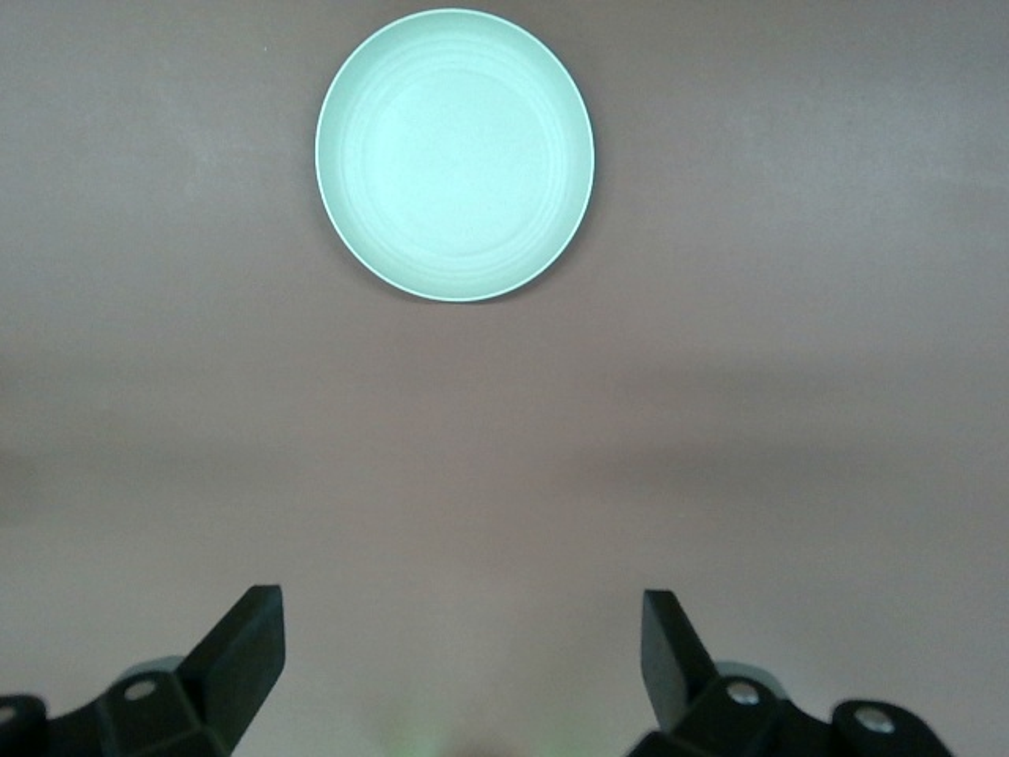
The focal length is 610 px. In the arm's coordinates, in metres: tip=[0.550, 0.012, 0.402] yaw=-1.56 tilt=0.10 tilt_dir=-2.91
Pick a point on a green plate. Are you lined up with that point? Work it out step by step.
Green plate: pixel (454, 153)
Spot straight below the gripper: (482, 354)
Offset right in the image ≈ -0.020 m
Offset up in the image ≈ 0.172 m
Image right, in the arm's axes = (cos(yaw), sin(yaw)) = (cos(-1.56), sin(-1.56)) = (0.011, -1.000)
Image up, in the arm's axes = (-sin(yaw), cos(yaw)) = (1.000, 0.011)
Move = offset right · image right + offset up · image up = -0.020 · (0.011, -1.000) + 0.172 · (1.000, 0.011) = (0.172, 0.022) m
Goal = tip + move = (0.550, 0.012) + (0.172, 0.022) = (0.722, 0.034) m
Distance to move = √(0.172² + 0.022²) = 0.173 m
Lined up (within 0.02 m)? 0.173 ≥ 0.02, so no
